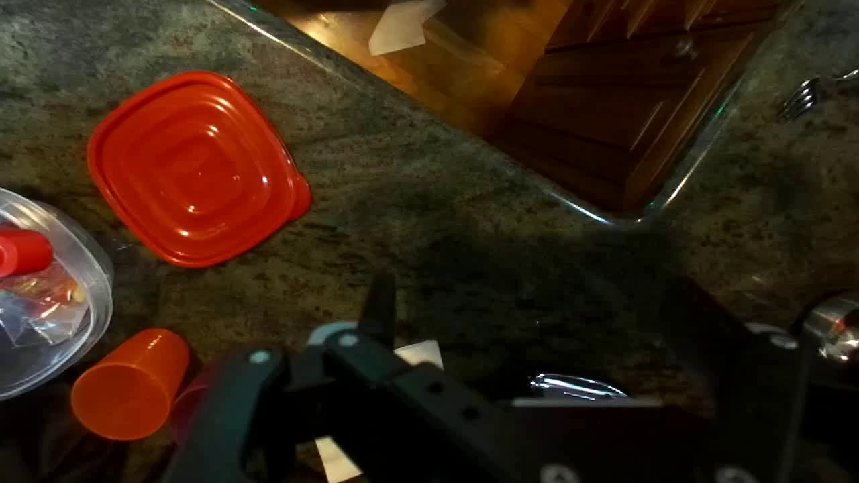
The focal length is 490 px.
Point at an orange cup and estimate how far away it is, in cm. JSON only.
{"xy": [123, 391], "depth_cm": 45.6}
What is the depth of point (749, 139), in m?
0.509
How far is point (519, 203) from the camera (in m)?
0.498
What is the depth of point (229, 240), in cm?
45.8
